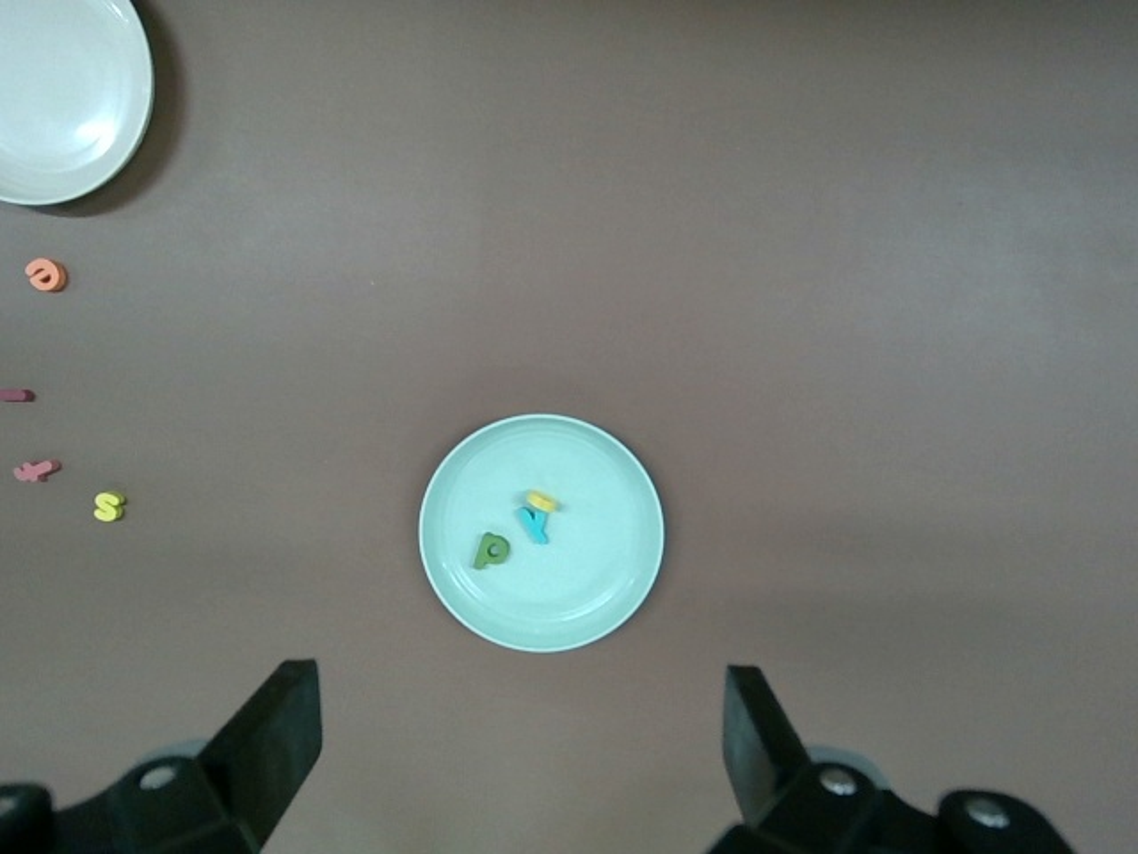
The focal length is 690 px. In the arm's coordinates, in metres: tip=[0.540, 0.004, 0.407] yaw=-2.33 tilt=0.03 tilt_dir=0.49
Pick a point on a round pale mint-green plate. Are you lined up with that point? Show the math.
Round pale mint-green plate: at (559, 595)
Going straight down, the gripper lands at: (570, 451)
Error right in the picture ≈ -0.011 m
Error up in the picture ≈ -0.125 m
Picture right, in the arm's axes = (cos(yaw), sin(yaw)) = (cos(-2.33), sin(-2.33)) = (-0.688, -0.725)
Picture up, in the arm's axes = (-sin(yaw), cos(yaw)) = (0.725, -0.688)
Move = error right * picture right + error up * picture up = -0.011 * (-0.688, -0.725) + (-0.125) * (0.725, -0.688) = (-0.083, 0.094) m
New position = tip + move = (0.540, 0.004) + (-0.083, 0.094) = (0.457, 0.098) m
Length of the move = sqrt((-0.083)^2 + 0.094^2) = 0.125 m
Lined up (within 0.02 m)? 0.125 >= 0.02, so no
